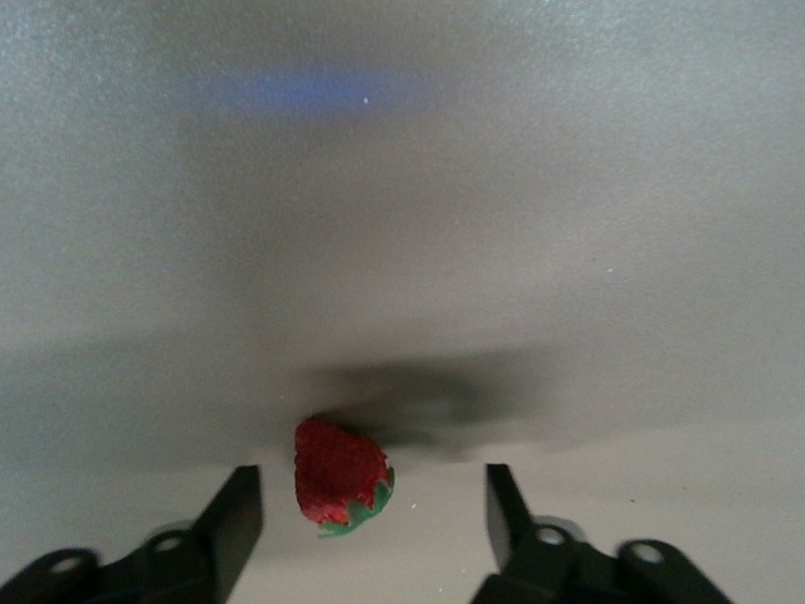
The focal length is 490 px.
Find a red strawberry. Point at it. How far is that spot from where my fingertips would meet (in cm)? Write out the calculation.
Where the fingertips would meet: pixel (373, 481), depth ≈ 16.4 cm
Red strawberry: pixel (345, 481), depth ≈ 15.2 cm
Ahead = object depth - fingertip depth = 15.2 - 16.4 = -1.2 cm
Right of the fingertips ≈ -0.8 cm
Down from the fingertips ≈ -0.4 cm
Total distance = √(ahead² + right² + down²) = √((-1.2)² + (-0.8)² + (-0.4)²) = 1.5 cm
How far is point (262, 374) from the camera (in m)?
0.159
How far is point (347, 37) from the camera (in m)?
0.109
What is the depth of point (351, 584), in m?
0.222
